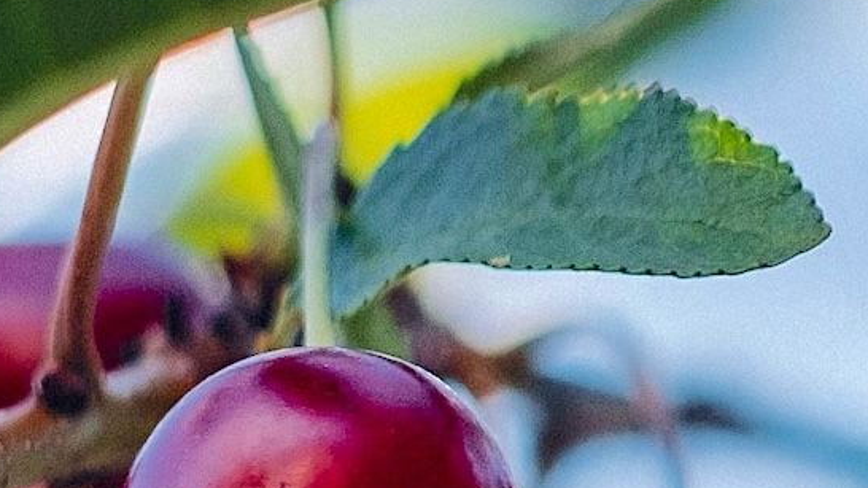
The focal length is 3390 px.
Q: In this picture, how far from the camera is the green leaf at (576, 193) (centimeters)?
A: 15.3
